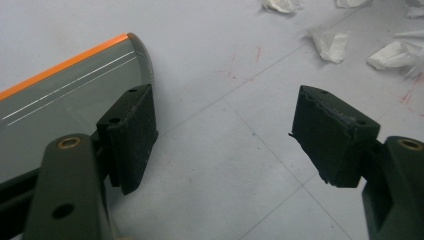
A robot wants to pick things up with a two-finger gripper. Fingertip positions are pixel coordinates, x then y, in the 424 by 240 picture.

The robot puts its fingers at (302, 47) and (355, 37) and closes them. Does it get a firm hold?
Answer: Yes

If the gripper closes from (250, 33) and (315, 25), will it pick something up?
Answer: No

